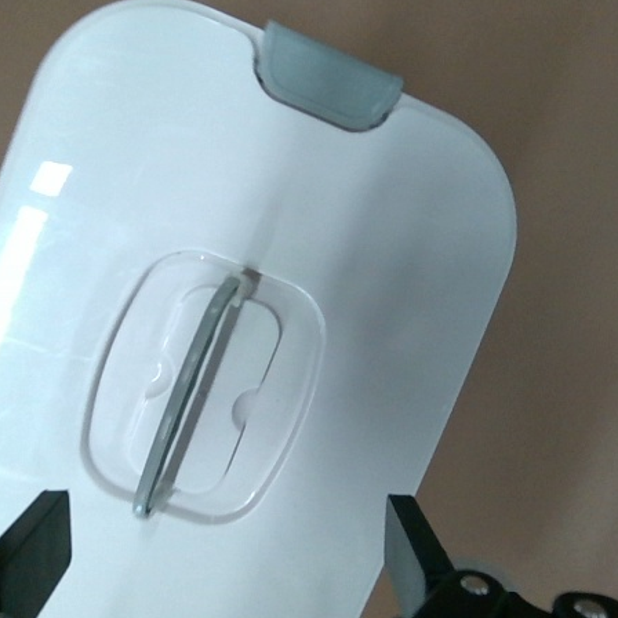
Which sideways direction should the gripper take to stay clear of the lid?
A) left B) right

A

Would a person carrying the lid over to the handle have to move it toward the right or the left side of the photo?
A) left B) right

A

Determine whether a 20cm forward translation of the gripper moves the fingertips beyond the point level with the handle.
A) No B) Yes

B

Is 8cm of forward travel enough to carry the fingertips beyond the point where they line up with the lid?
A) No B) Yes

A

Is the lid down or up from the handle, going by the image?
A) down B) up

B

